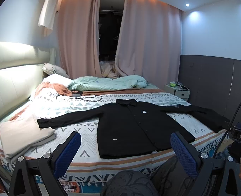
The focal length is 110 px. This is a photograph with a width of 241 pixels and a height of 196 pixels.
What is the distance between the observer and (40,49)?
120.1 centimetres

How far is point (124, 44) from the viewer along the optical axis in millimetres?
1788

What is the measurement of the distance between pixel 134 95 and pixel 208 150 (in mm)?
944

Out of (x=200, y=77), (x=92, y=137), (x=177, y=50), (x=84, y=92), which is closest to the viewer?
(x=92, y=137)

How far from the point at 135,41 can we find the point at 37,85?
5.850 feet

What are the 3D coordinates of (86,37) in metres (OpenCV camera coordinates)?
(-0.611, -1.084, 1.658)

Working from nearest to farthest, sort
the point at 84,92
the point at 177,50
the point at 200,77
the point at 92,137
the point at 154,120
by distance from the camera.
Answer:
the point at 92,137, the point at 154,120, the point at 84,92, the point at 200,77, the point at 177,50

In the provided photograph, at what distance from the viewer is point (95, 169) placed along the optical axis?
0.351 m

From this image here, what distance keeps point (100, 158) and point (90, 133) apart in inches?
7.45

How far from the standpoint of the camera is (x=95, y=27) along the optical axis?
62.71 inches

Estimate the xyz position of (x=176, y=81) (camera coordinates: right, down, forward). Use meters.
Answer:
(1.160, -0.348, 2.037)

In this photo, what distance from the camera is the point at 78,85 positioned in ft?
4.491

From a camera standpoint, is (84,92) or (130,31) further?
(130,31)

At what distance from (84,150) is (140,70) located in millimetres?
1823

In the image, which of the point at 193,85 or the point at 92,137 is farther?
the point at 193,85

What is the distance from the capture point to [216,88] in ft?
4.087

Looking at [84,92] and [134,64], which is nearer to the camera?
[84,92]

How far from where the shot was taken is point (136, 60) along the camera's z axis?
195.1cm

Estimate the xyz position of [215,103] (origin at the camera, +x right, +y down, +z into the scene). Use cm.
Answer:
(154.7, 8.5, 127.0)

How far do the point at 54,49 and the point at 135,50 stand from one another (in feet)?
5.054

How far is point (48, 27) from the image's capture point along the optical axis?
3.764 ft

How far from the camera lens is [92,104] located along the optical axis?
957 mm

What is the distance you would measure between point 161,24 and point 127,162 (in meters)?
2.413
